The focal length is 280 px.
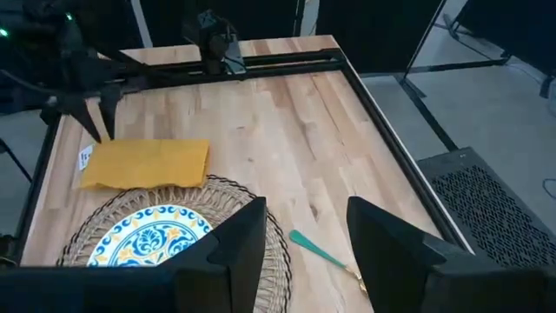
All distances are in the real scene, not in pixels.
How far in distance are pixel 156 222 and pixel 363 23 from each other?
1.64m

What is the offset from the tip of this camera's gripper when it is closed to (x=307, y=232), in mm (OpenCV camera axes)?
(40, 118, 410)

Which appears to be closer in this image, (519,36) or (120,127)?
(120,127)

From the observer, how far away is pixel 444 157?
84.6cm

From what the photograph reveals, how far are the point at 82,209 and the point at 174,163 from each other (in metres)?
0.18

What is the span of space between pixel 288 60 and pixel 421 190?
505mm

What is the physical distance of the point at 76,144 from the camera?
59.8 cm

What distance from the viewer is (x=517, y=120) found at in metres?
1.87

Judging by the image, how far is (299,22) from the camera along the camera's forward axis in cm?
157.4

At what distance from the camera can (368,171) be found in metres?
0.61

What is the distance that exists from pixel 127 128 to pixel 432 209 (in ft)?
2.22

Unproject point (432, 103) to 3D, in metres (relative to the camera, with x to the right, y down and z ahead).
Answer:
(1.032, -0.369, 1.896)

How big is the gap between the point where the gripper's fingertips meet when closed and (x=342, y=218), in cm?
45.6

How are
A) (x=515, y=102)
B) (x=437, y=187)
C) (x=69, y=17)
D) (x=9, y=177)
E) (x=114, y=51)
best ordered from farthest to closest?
(x=515, y=102), (x=9, y=177), (x=437, y=187), (x=114, y=51), (x=69, y=17)

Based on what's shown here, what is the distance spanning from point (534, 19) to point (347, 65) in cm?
230.3

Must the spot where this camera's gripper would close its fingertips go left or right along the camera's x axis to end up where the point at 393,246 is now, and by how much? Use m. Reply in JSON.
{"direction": "right", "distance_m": 0.018}

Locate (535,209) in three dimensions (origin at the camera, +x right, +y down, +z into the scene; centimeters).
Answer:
(132.0, 26.6, 144.0)

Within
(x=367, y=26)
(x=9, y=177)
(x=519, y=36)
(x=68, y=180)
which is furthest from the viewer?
(x=519, y=36)

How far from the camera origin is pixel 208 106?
0.70 meters

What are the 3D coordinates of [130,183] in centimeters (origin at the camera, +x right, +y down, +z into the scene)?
(-28.4, 4.9, 53.3)

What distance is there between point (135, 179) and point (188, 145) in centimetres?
12.2

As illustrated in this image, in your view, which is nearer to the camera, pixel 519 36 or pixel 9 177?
pixel 9 177

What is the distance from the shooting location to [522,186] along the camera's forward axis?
1.52 m

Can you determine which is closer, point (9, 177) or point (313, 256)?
point (313, 256)

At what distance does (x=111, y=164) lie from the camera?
55.4cm

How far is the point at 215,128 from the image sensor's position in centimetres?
65.6

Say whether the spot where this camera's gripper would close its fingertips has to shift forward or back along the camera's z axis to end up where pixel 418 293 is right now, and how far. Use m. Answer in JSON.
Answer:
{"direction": "back", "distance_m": 0.048}
